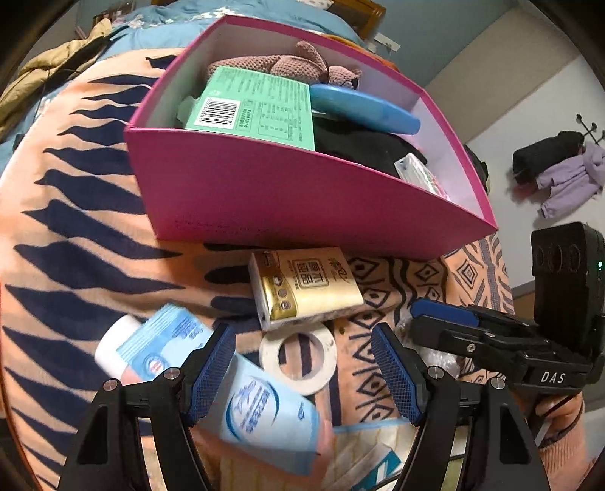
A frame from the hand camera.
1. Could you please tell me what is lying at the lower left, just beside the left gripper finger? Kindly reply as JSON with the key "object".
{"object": "light blue squeeze tube with a white cap"}
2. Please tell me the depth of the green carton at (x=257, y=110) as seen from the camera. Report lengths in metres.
0.137 m
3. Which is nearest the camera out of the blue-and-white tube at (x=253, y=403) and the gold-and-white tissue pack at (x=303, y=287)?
the blue-and-white tube
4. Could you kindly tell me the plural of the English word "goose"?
Geese
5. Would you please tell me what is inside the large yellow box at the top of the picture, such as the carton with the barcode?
The large box is pink, not yellow.
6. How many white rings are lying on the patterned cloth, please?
There is one white ring on the cloth.
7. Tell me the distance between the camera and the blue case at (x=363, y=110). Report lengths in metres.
0.182 m
